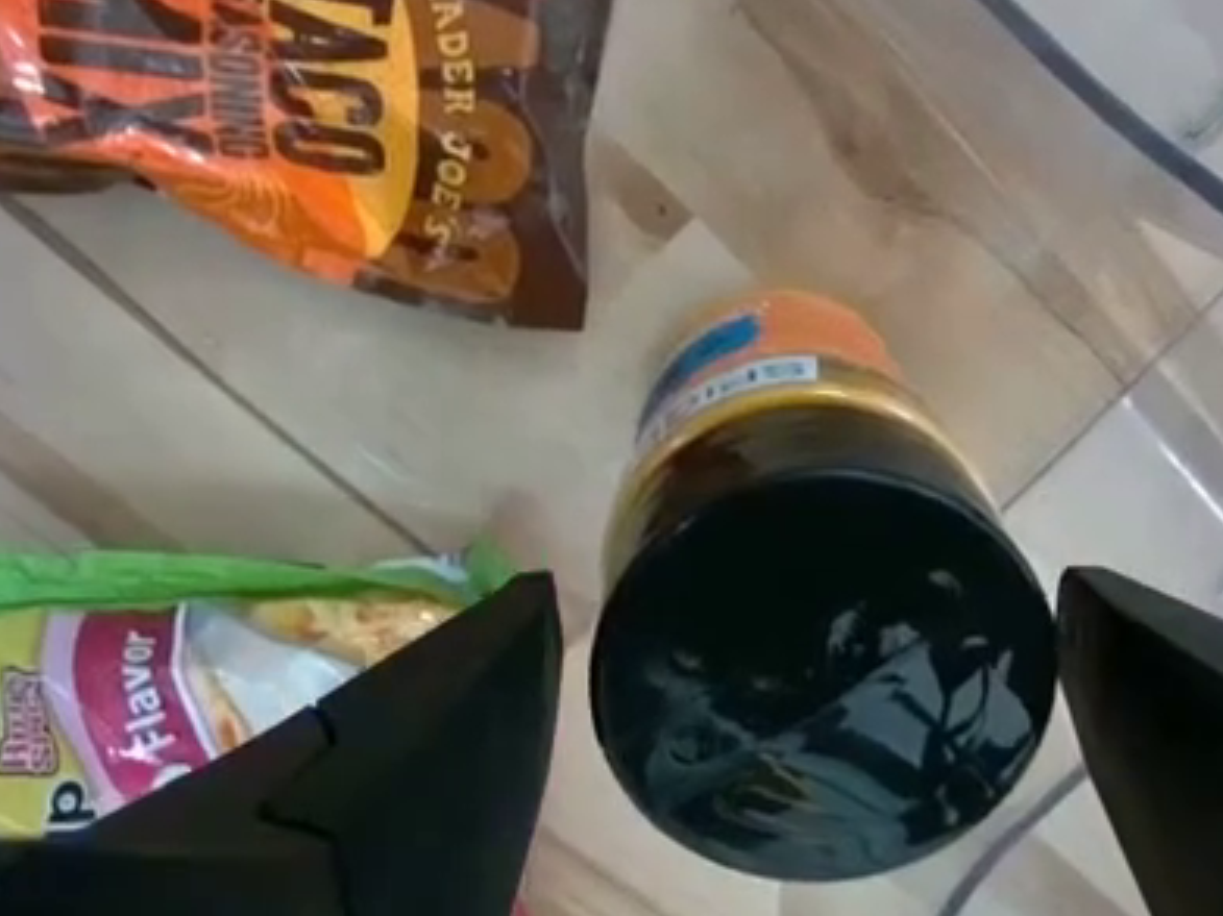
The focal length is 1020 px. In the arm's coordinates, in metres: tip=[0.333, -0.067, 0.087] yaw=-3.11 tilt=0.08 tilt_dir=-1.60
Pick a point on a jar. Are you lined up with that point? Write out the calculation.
Jar: pixel (817, 617)
Where the gripper would land: (833, 630)
Gap right in the picture ≈ -0.003 m
Gap up in the picture ≈ 0.008 m
Picture right, in the arm's axes = (cos(yaw), sin(yaw)) = (cos(-3.11), sin(-3.11)) = (-1.000, -0.032)
Picture up, in the arm's axes = (-sin(yaw), cos(yaw)) = (0.032, -1.000)
Move = gap right · picture right + gap up · picture up = -0.003 · (-1.000, -0.032) + 0.008 · (0.032, -1.000) = (0.003, -0.008) m
Goal = tip + move = (0.333, -0.067) + (0.003, -0.008) = (0.336, -0.075) m
Length of the move = √(0.003² + (-0.008)²) = 0.009 m
Lined up (within 0.02 m)? 0.009 < 0.02, so yes
